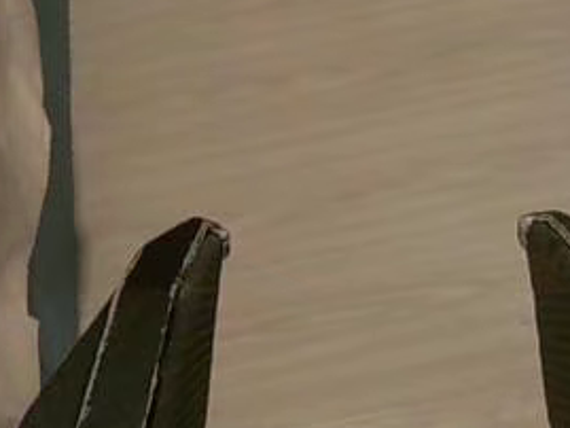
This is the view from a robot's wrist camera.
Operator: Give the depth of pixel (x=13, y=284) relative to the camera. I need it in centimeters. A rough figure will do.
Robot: About 75 centimeters from the camera.
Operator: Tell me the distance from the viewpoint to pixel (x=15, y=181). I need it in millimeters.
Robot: Approximately 772 millimeters.
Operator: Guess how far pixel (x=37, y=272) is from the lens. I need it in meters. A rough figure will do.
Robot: 0.86 meters, roughly.
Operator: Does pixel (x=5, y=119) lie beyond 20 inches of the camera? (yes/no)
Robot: yes
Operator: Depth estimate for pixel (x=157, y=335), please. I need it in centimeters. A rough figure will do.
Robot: Its depth is about 8 centimeters.
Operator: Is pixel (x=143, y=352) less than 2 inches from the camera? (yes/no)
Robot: no
